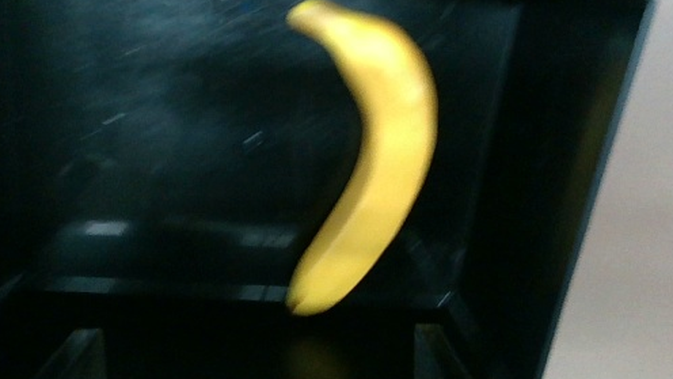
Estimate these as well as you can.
Prompt: I need the approach-axis distance from the fingertips to the banana seen at (383, 68).
1: 37 mm
2: 68 mm
3: 125 mm
Response: 3

Prompt: What planar nudge makes the fingers point straight at the banana seen at (383, 68)?
1: 57 mm left, 89 mm up
2: 57 mm right, 89 mm up
3: 57 mm right, 89 mm down
4: 57 mm left, 89 mm down
Response: 2

